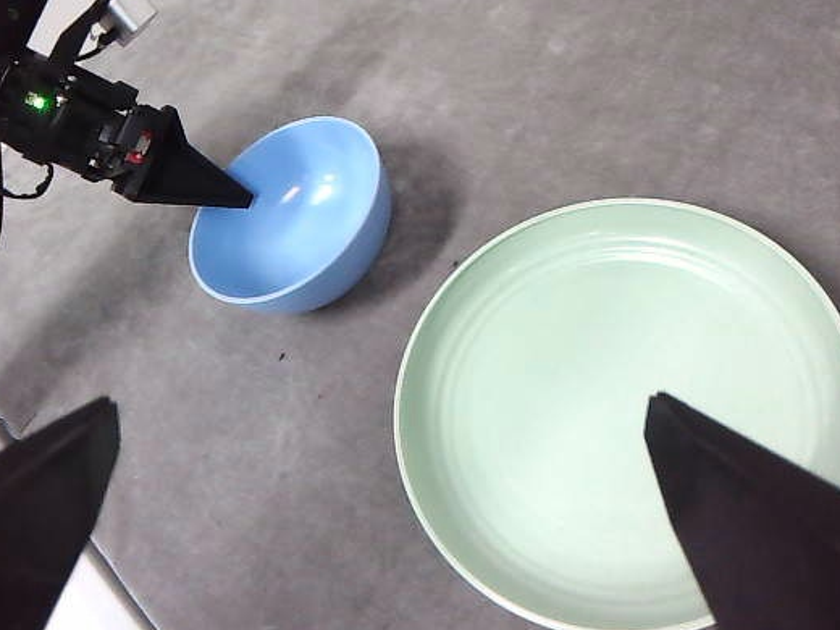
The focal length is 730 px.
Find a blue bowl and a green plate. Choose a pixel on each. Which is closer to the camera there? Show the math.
Blue bowl: pixel (285, 254), depth ≈ 48.1 cm
Green plate: pixel (604, 302), depth ≈ 36.5 cm
Depths: 36.5 < 48.1
Closer to the camera: green plate
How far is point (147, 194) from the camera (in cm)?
44.3
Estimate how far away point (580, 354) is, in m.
0.356
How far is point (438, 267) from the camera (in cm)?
43.0
